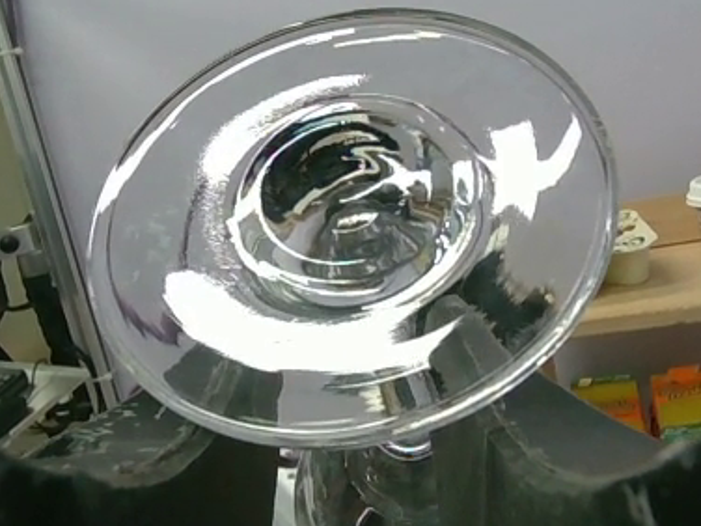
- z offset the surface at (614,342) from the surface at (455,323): 74.9 cm
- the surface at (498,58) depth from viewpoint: 11.4 cm
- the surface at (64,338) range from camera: 96.8 cm
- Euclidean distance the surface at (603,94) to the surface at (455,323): 77.0 cm
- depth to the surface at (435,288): 10.5 cm
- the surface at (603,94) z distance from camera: 79.6 cm
